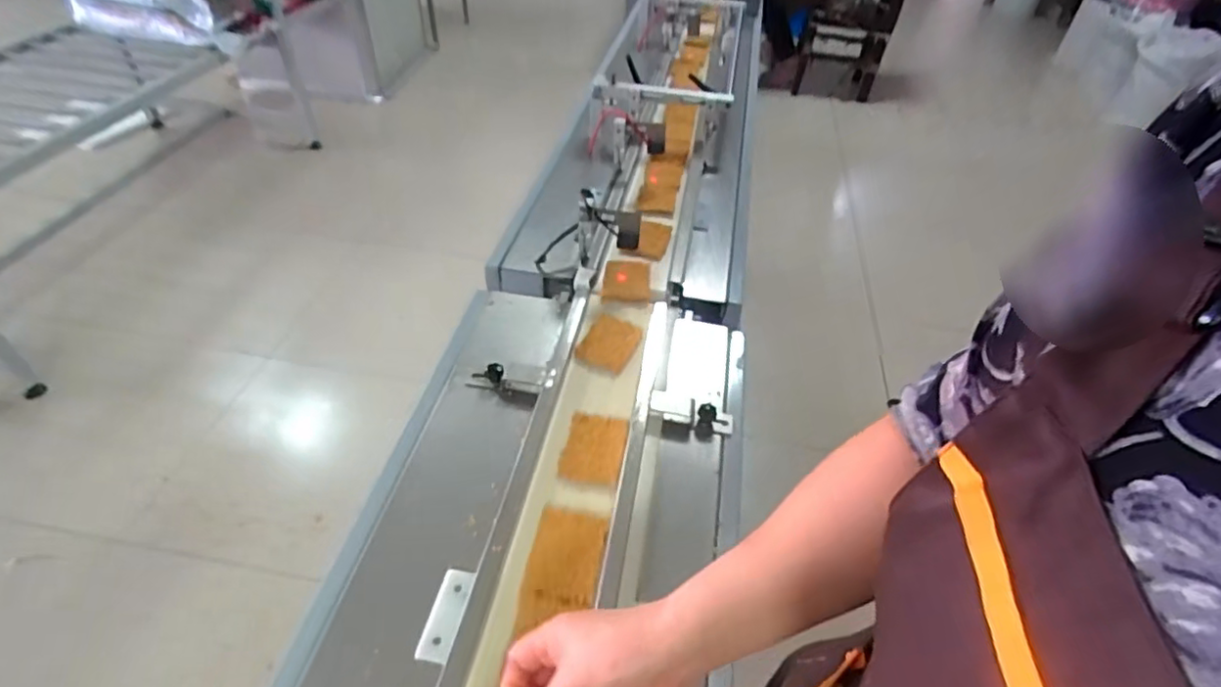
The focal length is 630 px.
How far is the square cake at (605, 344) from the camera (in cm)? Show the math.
Opposite edges: (624, 320), (595, 368)
Real span ≈ 7.7 cm
Span in the image = √((624 - 595)² + (368 - 320)²) = 56 px
Distance from the camera = focal length · real span / span in the image = 630 · 7.7 / 56 = 86.6 cm
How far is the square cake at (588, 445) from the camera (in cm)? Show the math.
Opposite edges: (601, 415), (585, 484)
Real span ≈ 8.1 cm
Span in the image = √((601 - 585)² + (484 - 415)²) = 71 px
Distance from the camera = focal length · real span / span in the image = 630 · 8.1 / 71 = 71.9 cm
